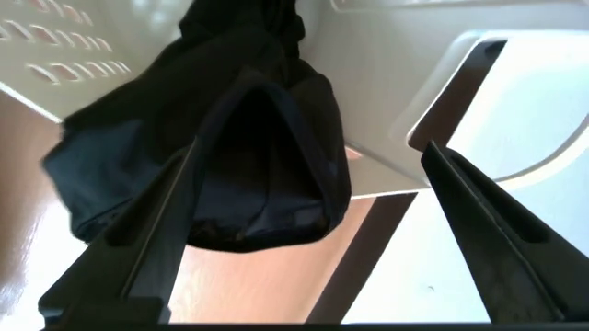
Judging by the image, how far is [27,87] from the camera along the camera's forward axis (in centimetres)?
16.0

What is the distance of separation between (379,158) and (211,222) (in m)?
0.14

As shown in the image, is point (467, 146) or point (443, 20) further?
point (467, 146)

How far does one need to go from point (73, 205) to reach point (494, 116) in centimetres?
57.1

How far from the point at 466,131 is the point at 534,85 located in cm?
11.4

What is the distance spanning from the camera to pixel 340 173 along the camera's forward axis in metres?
0.20

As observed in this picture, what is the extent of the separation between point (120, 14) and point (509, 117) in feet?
1.92

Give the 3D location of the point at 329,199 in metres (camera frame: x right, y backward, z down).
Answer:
(0.023, -0.192, 0.021)

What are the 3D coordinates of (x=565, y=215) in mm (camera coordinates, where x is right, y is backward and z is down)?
(330, -364, 59)

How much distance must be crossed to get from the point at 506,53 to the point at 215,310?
717 mm

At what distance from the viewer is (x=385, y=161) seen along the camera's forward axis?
23.9 cm

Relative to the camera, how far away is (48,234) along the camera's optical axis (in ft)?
1.54

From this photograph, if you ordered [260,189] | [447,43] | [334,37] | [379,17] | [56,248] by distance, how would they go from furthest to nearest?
[56,248]
[334,37]
[379,17]
[447,43]
[260,189]

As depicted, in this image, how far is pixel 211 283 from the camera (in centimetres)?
58.2

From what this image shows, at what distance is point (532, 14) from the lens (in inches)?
8.83

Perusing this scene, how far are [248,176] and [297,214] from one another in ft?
0.13

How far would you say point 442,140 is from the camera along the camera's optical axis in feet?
1.84

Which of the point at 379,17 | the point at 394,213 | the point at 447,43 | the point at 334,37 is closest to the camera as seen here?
the point at 447,43

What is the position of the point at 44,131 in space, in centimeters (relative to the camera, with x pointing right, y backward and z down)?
(-35.9, -42.7, -5.2)

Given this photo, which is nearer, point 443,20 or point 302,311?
point 443,20

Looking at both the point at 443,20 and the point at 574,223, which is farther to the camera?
the point at 574,223

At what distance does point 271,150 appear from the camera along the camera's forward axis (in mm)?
203

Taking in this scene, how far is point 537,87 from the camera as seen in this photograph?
449 millimetres
